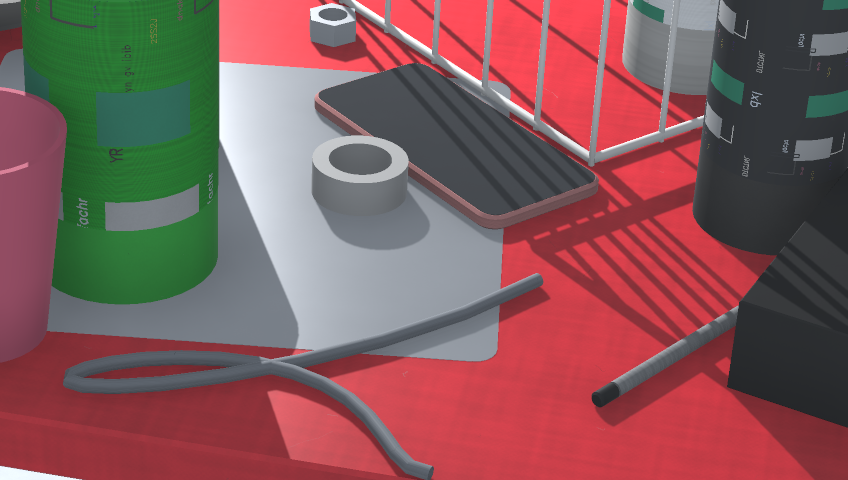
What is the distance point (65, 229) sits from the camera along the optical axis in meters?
1.04

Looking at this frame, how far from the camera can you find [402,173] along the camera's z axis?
1.13 meters

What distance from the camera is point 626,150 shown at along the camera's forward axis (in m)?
1.19

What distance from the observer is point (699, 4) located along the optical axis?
123.0 centimetres

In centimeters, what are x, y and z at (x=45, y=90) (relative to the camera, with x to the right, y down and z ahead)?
(-16.8, -6.6, 100.6)

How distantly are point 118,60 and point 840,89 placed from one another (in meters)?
0.34

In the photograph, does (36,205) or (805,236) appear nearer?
(36,205)

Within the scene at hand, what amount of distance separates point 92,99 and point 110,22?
0.129ft

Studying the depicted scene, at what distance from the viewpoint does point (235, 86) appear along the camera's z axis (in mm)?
1240

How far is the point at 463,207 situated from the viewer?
113.2 cm

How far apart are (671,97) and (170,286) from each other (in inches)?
13.34

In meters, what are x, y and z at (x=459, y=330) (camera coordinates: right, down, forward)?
(0.016, 0.042, 1.047)

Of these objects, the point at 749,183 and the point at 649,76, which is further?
the point at 649,76

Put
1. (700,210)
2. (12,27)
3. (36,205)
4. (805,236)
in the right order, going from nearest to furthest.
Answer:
(36,205)
(805,236)
(700,210)
(12,27)

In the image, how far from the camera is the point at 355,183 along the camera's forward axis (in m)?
1.12

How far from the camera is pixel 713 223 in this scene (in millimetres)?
1126

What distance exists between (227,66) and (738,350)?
1.262 ft
